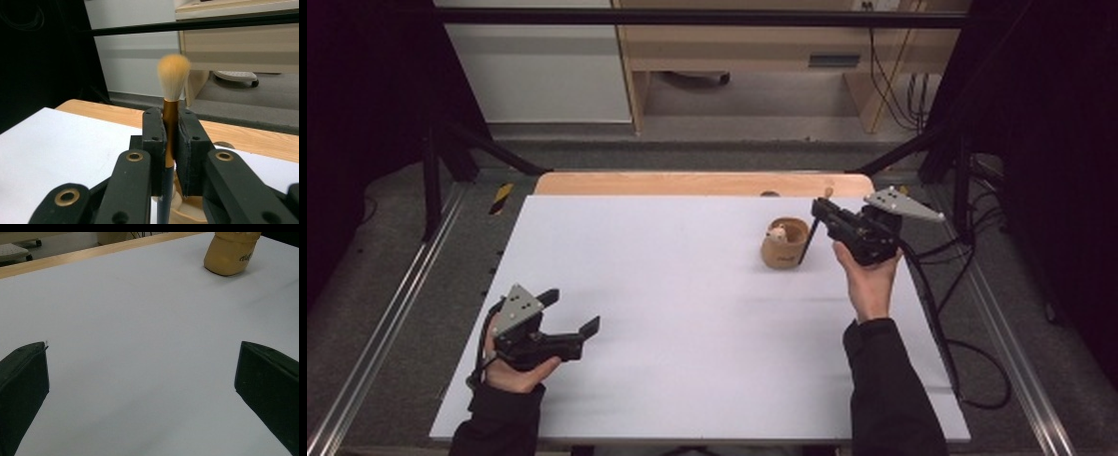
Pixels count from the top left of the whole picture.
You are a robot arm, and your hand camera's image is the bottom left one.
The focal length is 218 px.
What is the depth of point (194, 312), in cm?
31.0
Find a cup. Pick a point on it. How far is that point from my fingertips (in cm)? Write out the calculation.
Where the fingertips would meet: pixel (137, 353), depth: about 11.4 cm
Cup: pixel (231, 246), depth: about 35.9 cm
Ahead = object depth - fingertip depth = 35.9 - 11.4 = 24.5 cm
Right of the fingertips: about 17.7 cm
Down from the fingertips: about -16.2 cm
Straight-line distance = sqrt(ahead^2 + right^2 + down^2) = sqrt(24.5^2 + 17.7^2 + (-16.2)^2) = 34.3 cm
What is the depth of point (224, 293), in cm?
35.0
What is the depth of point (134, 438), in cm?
17.9
